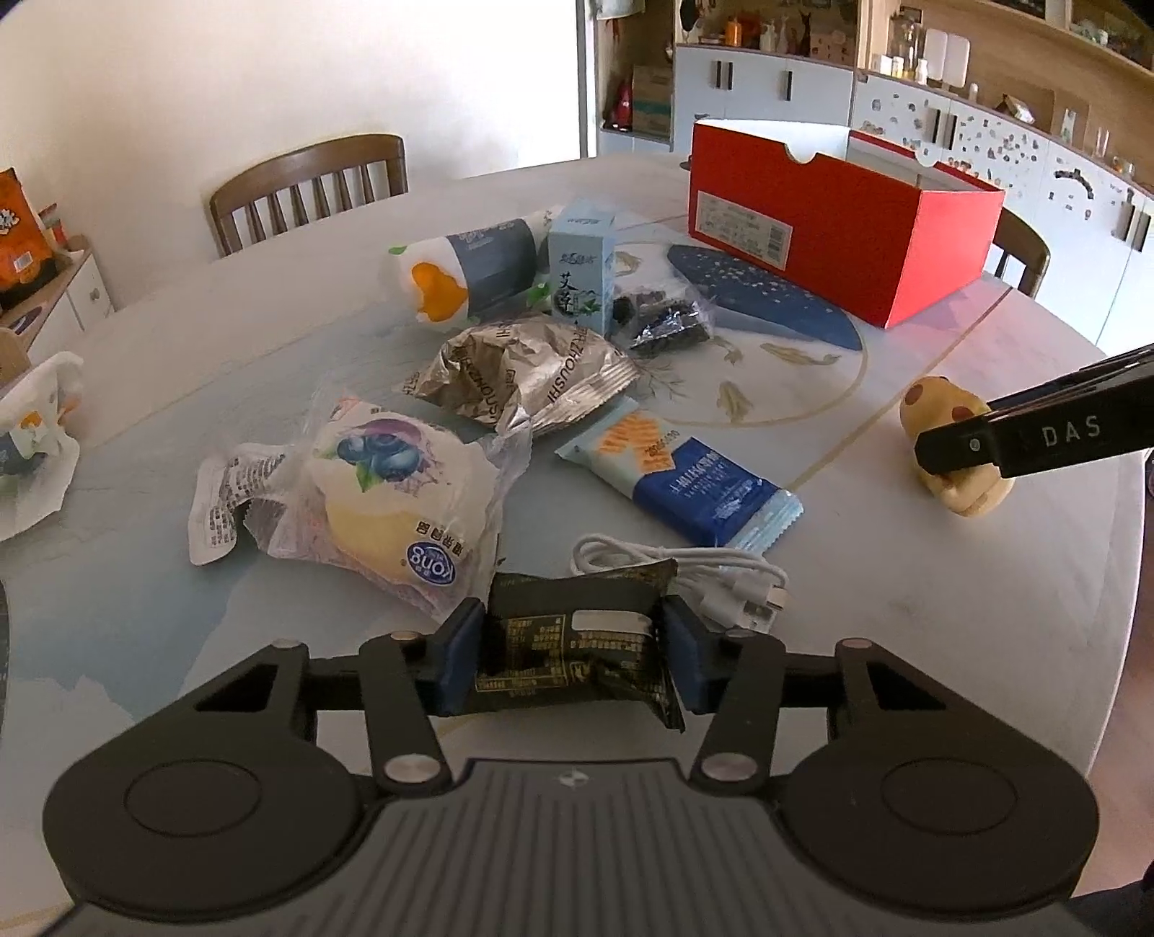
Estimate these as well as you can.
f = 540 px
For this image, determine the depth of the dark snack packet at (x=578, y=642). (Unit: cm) 12.9 cm.
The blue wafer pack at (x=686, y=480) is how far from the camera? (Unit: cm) 20.8 cm.
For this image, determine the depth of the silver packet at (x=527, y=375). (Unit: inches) 8.7 in.
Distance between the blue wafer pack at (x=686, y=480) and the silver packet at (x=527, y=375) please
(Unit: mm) 78 mm.
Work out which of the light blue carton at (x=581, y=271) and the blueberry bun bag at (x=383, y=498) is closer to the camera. The blueberry bun bag.
